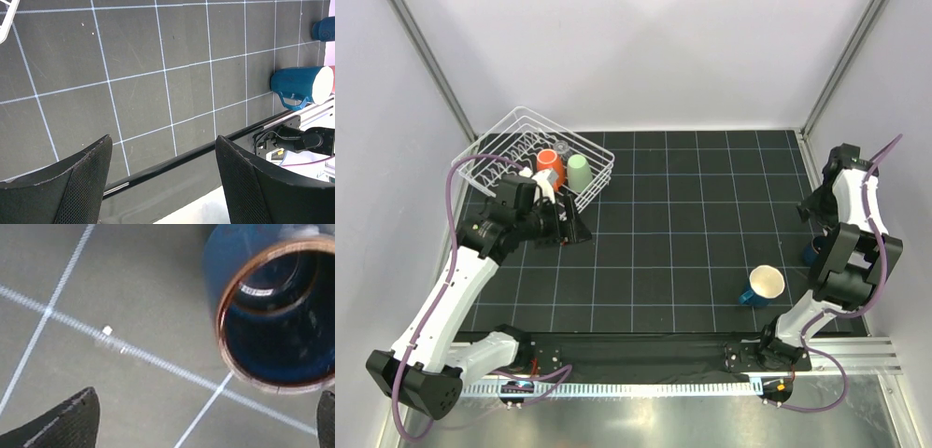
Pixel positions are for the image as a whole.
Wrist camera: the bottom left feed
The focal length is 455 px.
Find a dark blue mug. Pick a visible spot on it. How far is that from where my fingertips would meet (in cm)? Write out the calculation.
Where the fingertips would meet: pixel (206, 403), depth: about 14.9 cm
Dark blue mug: pixel (295, 309), depth: about 22.7 cm
Forward = object depth - fingertip depth = 22.7 - 14.9 = 7.8 cm
Right of the fingertips: about 4.3 cm
Down from the fingertips: about -3.8 cm
Distance = sqrt(forward^2 + right^2 + down^2) = sqrt(7.8^2 + 4.3^2 + (-3.8)^2) = 9.7 cm
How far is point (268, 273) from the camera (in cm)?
23.3
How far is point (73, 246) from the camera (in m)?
0.23
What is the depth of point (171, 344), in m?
0.26
